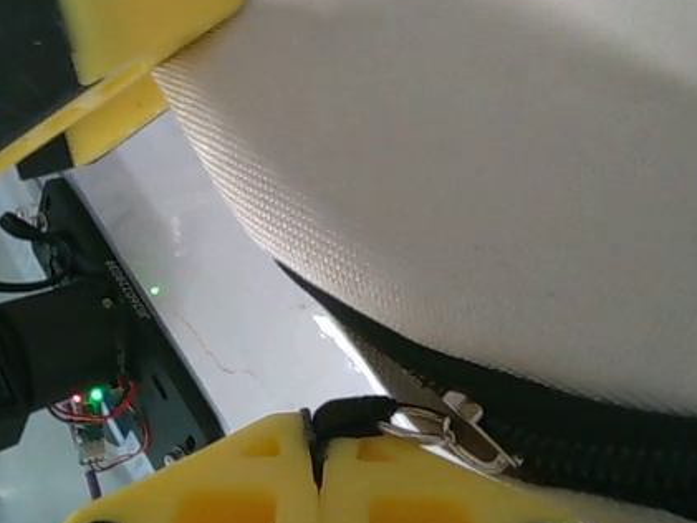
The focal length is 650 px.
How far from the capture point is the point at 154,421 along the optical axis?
0.370 meters

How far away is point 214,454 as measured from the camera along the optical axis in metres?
0.080

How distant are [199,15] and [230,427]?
25.3 centimetres

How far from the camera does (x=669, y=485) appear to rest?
86 millimetres

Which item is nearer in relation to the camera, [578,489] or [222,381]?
[578,489]

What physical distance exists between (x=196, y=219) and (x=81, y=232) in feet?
0.379

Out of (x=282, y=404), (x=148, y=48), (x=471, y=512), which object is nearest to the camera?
(x=471, y=512)

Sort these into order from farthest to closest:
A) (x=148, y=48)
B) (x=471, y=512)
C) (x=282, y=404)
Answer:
(x=282, y=404)
(x=148, y=48)
(x=471, y=512)

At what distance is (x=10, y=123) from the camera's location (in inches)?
3.71

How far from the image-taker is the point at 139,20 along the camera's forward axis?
101mm

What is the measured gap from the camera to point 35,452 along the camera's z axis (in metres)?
0.540

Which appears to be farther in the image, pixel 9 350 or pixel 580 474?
pixel 9 350

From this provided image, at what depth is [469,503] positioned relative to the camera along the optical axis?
71mm

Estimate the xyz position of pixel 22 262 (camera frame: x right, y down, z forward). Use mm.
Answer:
(-244, 1, 471)

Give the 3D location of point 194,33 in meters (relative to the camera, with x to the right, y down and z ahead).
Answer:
(-0.028, -0.041, 0.113)

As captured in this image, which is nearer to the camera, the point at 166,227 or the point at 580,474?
the point at 580,474

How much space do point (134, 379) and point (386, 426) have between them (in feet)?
1.041

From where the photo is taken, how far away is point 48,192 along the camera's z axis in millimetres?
405

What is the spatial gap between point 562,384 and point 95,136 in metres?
0.142

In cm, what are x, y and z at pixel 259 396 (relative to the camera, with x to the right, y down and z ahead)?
(-4.2, 6.2, 30.5)

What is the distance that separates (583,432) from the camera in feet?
0.289

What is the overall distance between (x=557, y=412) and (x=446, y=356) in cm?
1.6

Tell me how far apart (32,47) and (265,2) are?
47mm
